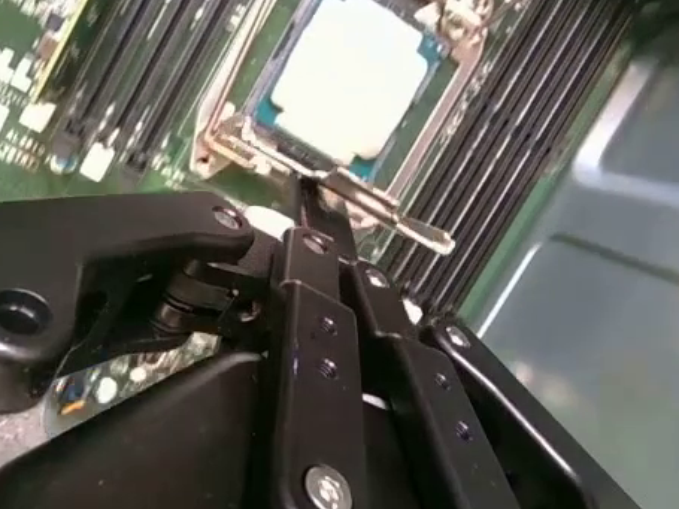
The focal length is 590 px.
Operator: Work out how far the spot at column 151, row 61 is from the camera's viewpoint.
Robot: The camera is 17.7cm from the spot at column 151, row 61.
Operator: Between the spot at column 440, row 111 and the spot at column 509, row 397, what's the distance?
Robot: About 12.4cm, straight-line.
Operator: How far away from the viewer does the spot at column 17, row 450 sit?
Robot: The spot at column 17, row 450 sits about 6.2cm away.
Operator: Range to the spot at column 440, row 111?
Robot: Estimated at 20.7cm.
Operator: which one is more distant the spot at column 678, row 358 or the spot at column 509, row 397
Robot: The spot at column 678, row 358 lies farther out.
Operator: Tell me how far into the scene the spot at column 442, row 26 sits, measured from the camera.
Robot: Roughly 19.6cm from the viewpoint.
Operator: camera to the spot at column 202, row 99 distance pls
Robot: About 18.5cm from the camera.
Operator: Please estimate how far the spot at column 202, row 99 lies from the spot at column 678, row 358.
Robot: ~15.5cm
